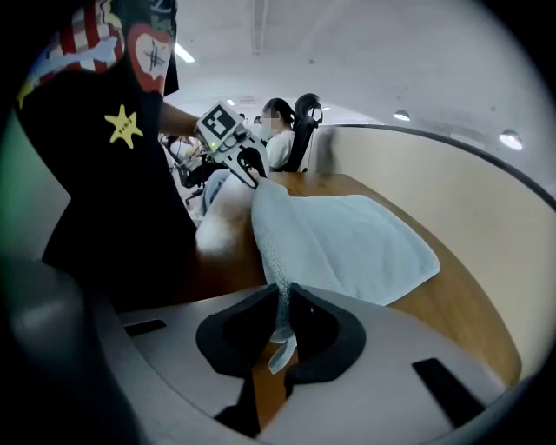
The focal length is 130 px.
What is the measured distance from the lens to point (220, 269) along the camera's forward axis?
169 millimetres

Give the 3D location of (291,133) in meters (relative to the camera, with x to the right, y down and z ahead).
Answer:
(0.044, -0.532, 0.712)

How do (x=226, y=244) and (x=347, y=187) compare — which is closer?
(x=226, y=244)

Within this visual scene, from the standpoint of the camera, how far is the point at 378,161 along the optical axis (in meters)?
0.431

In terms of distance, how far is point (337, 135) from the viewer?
0.667m

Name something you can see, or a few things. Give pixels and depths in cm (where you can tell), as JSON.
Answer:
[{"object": "seated person", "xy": [280, 143], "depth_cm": 69.5}, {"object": "tabletop", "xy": [455, 308]}, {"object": "towel", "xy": [348, 234], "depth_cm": 23.0}]

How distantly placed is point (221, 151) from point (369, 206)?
0.386 metres

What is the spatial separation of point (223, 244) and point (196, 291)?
3.45 inches

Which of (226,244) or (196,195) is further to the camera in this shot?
(196,195)

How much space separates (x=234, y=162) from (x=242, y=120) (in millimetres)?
91

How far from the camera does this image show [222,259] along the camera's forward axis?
18.4 cm

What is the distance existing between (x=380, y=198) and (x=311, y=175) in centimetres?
30.9

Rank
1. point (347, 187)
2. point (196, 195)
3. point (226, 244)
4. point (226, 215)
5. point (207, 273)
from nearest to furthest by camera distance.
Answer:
point (207, 273) → point (226, 244) → point (226, 215) → point (347, 187) → point (196, 195)

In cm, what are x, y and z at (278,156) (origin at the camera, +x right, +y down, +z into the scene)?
(-3.2, -36.3, 69.1)

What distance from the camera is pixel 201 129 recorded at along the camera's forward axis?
0.186m

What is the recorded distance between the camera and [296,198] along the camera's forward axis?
0.350 metres

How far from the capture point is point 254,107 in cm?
319.7

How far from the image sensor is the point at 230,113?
0.665 ft
